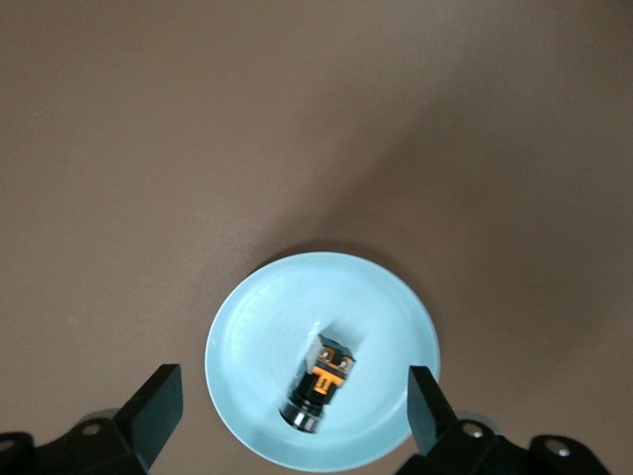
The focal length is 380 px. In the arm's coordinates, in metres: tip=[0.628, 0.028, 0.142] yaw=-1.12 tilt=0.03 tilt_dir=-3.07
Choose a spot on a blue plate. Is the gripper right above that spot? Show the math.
Blue plate: at (267, 327)
Spot straight below the gripper: (308, 300)
Error right in the picture ~ -0.033 m
Error up in the picture ~ -0.021 m
Picture right, in the arm's axes = (cos(yaw), sin(yaw)) = (cos(-1.12), sin(-1.12)) = (0.436, -0.900)
Picture up, in the arm's axes = (-sin(yaw), cos(yaw)) = (0.900, 0.436)
Move = error right * picture right + error up * picture up = -0.033 * (0.436, -0.900) + (-0.021) * (0.900, 0.436) = (-0.033, 0.021) m
Target = tip + move = (0.628, 0.028) + (-0.033, 0.021) = (0.595, 0.049) m
Distance to move = sqrt((-0.033)**2 + 0.021**2) = 0.039 m
Lined up (within 0.02 m)? 0.039 >= 0.02, so no
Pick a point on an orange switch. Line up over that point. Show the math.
Orange switch: at (322, 382)
Spot straight below the gripper: (308, 300)
Error right in the picture ~ 0.011 m
Error up in the picture ~ -0.052 m
Picture right, in the arm's axes = (cos(yaw), sin(yaw)) = (cos(-1.12), sin(-1.12)) = (0.436, -0.900)
Picture up, in the arm's axes = (-sin(yaw), cos(yaw)) = (0.900, 0.436)
Move = error right * picture right + error up * picture up = 0.011 * (0.436, -0.900) + (-0.052) * (0.900, 0.436) = (-0.042, -0.033) m
Target = tip + move = (0.628, 0.028) + (-0.042, -0.033) = (0.586, -0.005) m
Distance to move = sqrt((-0.042)**2 + (-0.033)**2) = 0.053 m
Lined up already (within 0.02 m)? 0.053 >= 0.02, so no
